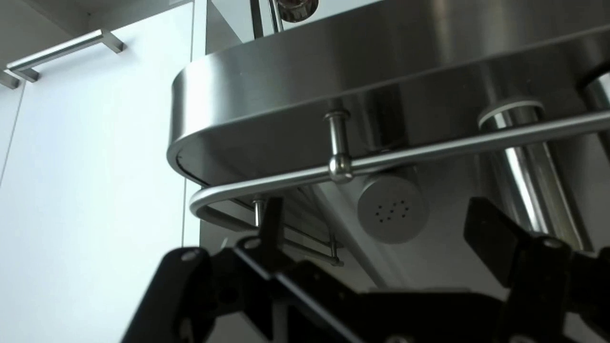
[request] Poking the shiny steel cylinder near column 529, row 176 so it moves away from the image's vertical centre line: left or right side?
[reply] left
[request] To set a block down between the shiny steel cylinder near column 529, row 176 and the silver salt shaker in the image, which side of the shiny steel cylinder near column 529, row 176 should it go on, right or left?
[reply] left
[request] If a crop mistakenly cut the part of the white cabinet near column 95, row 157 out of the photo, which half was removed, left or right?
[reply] left
